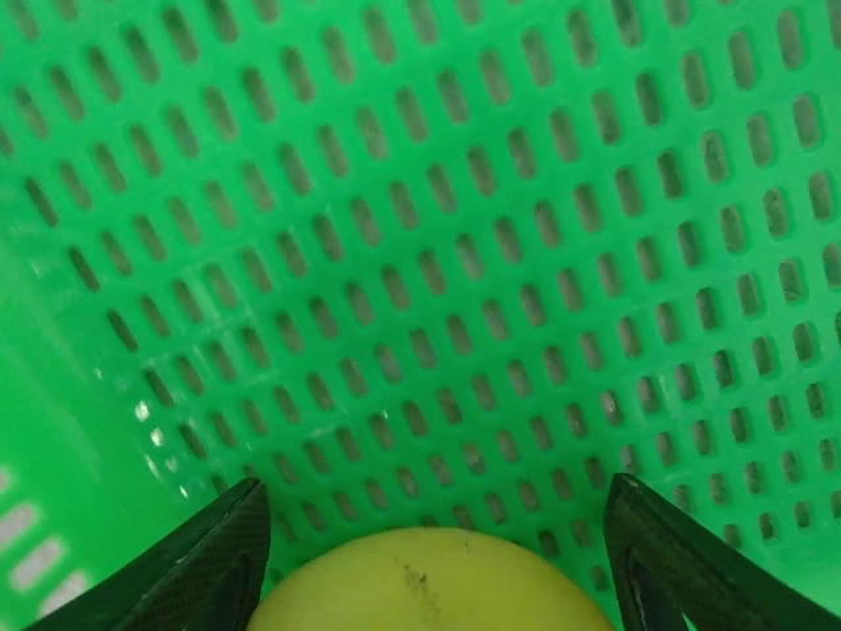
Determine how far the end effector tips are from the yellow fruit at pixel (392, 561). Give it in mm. 19 millimeters.
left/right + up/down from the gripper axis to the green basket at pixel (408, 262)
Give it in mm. You'd move 5 millimeters left and 43 millimeters up.
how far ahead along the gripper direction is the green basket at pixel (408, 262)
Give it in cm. 1 centimeter.
